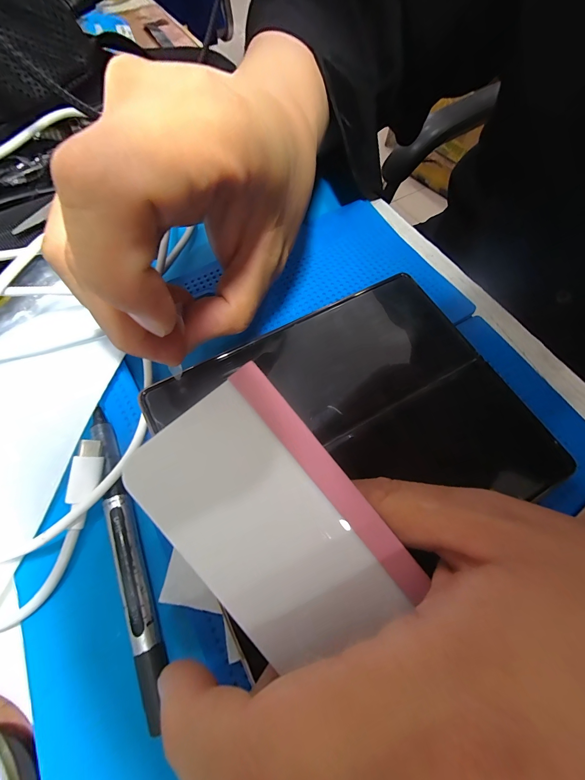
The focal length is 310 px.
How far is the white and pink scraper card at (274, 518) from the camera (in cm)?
9.0
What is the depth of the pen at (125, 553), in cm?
12.1
